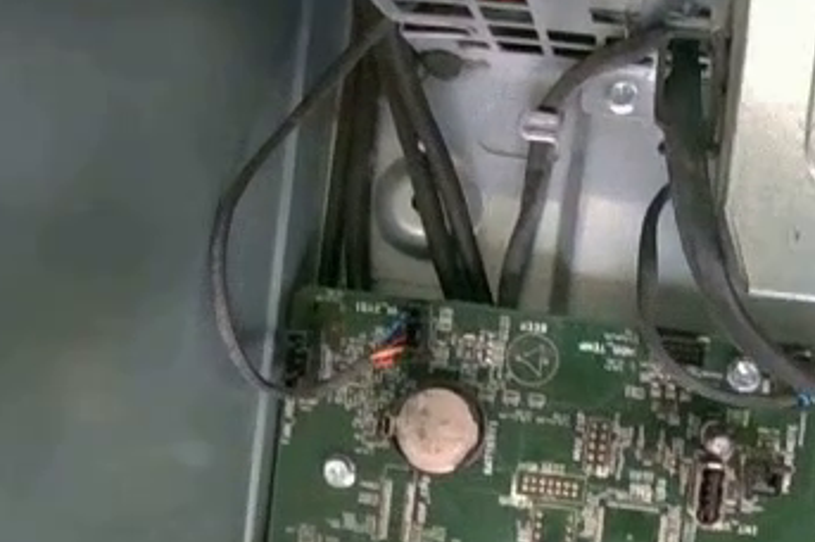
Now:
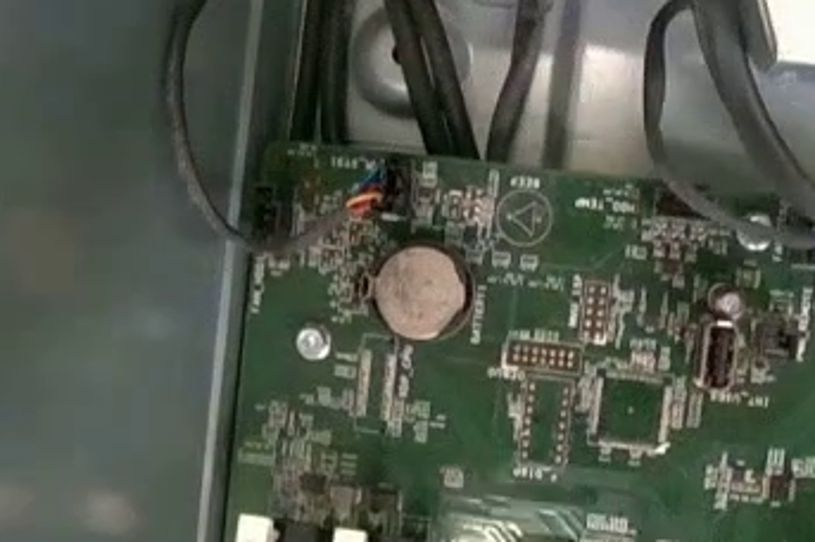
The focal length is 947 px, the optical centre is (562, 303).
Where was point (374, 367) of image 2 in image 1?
[394, 495]
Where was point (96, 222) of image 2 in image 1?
[151, 400]
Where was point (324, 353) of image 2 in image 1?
[349, 481]
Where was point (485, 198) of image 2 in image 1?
[497, 341]
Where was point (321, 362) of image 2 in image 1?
[347, 490]
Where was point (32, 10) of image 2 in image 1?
[102, 240]
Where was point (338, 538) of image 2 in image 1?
out of view
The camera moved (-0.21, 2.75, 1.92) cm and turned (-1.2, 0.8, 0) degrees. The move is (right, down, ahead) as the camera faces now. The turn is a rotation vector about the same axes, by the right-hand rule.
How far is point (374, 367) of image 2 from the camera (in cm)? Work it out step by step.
Match in image 1: (394, 495)
Lens distortion: small
Without the rotation = (394, 495) rotated by (1.2, -0.8, 0) degrees = (381, 475)
Disparity in y = 475 - 367 = 108 px
Pixels from centre = 475 - 303 = 172 px
Depth = (focal length × move down - pixels from centre × move ahead) / disparity = (947 × 2.75 - 172 × 1.92) / 108 = (2604.25 - 330.24) / 108 = 2274.01 / 108 = 21.1 cm
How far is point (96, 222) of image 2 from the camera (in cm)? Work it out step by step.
Match in image 1: (151, 400)
Lens distortion: small
Without the rotation = (151, 400) rotated by (1.2, -0.8, 0) degrees = (136, 381)
Disparity in y = 381 - 222 = 159 px
Pixels from centre = 381 - 303 = 78 px
Depth = (focal length × move down - pixels from centre × move ahead) / disparity = (947 × 2.75 - 78 × 1.92) / 159 = (2604.25 - 149.76) / 159 = 2454.49 / 159 = 15.4 cm
